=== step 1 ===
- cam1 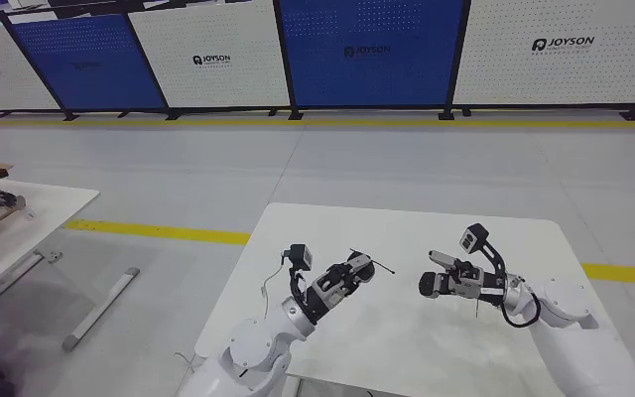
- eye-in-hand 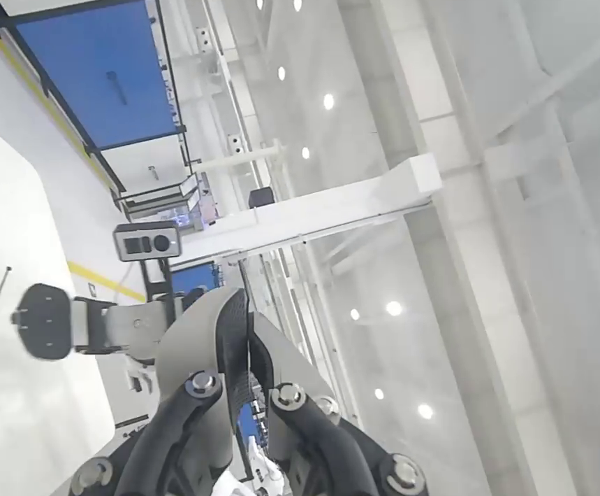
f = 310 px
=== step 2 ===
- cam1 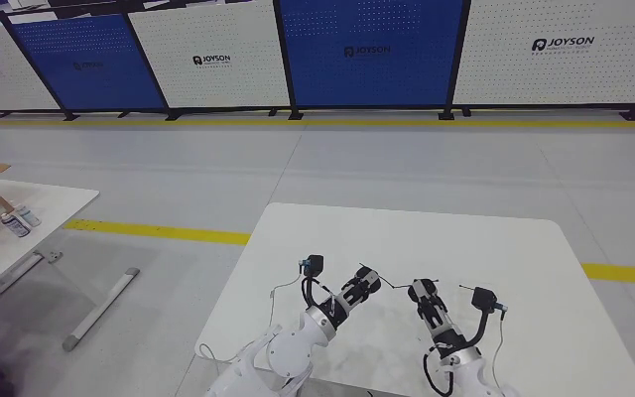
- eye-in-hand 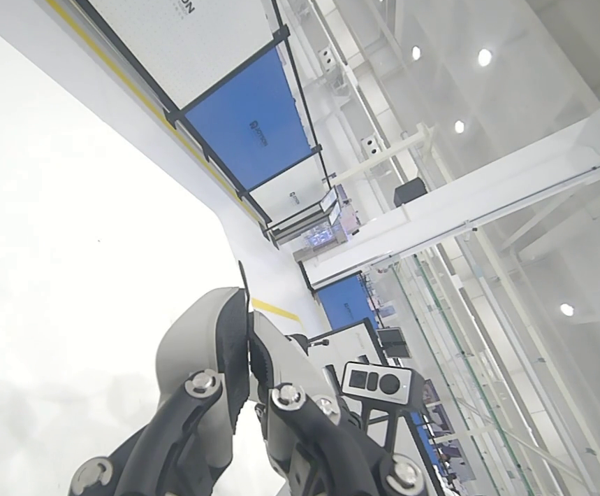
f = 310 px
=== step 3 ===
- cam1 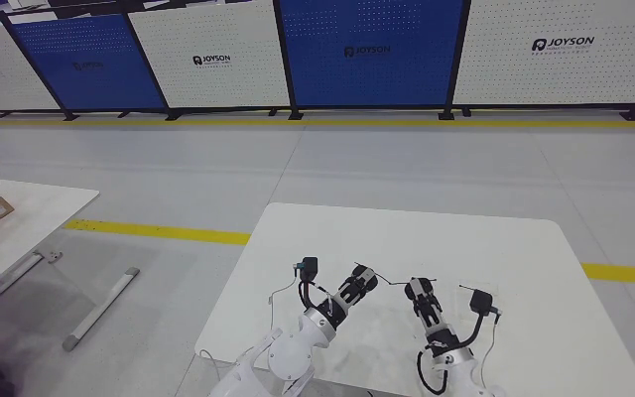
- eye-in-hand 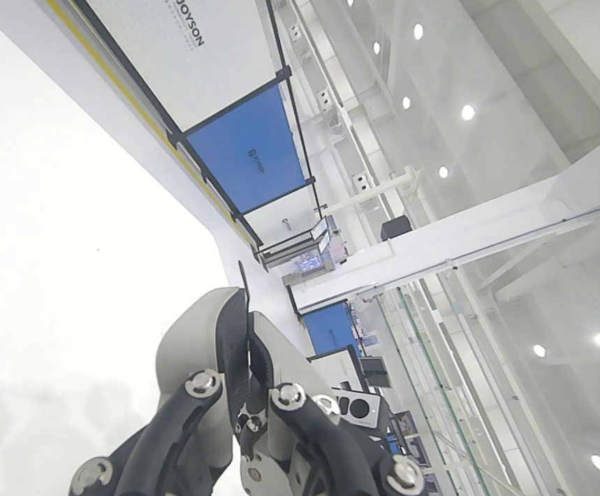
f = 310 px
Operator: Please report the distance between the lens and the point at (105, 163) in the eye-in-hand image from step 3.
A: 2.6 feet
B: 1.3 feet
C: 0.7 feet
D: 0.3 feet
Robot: B
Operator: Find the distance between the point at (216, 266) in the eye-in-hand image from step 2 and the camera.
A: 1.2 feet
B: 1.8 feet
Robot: B
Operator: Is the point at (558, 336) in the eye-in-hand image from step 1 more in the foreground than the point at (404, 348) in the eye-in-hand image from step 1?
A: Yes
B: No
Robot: A
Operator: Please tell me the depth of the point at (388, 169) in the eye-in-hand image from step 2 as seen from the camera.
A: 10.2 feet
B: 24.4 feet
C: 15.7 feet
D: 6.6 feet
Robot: C
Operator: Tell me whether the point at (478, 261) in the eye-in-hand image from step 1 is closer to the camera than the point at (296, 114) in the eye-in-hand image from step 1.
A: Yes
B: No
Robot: A
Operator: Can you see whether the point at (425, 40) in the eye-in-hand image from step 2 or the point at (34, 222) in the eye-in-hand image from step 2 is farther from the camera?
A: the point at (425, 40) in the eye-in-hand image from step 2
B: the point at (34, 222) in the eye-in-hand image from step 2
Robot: A
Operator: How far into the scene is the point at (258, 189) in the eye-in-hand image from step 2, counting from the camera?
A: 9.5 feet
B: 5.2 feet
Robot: A
